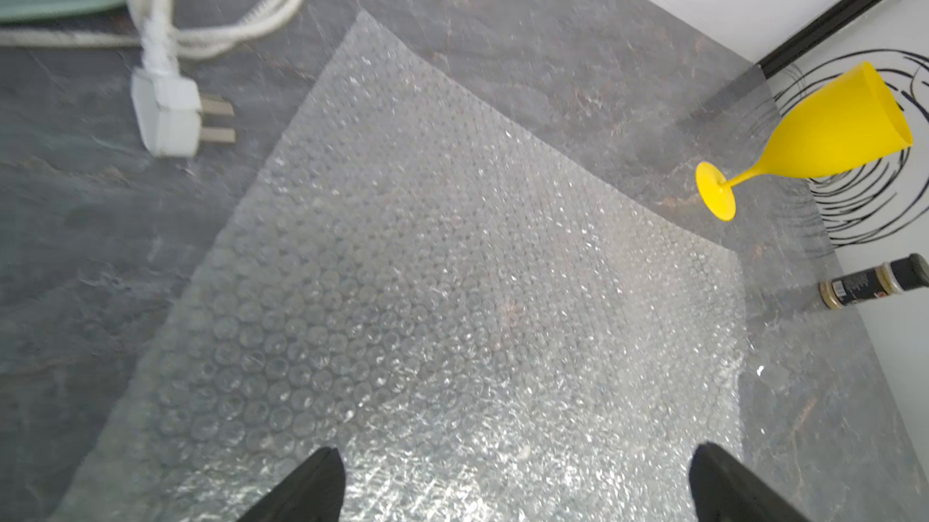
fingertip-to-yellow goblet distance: 16.6 inches
